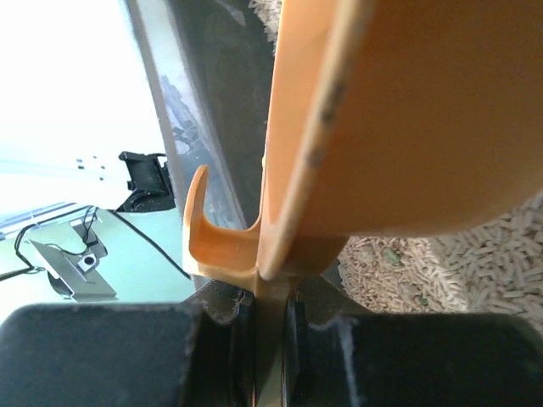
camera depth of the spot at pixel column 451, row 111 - 5.6 cm.
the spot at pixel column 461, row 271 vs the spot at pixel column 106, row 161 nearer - The spot at pixel column 461, row 271.
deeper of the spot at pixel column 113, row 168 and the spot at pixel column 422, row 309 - The spot at pixel column 113, row 168.
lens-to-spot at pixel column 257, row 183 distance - 18.6 cm.
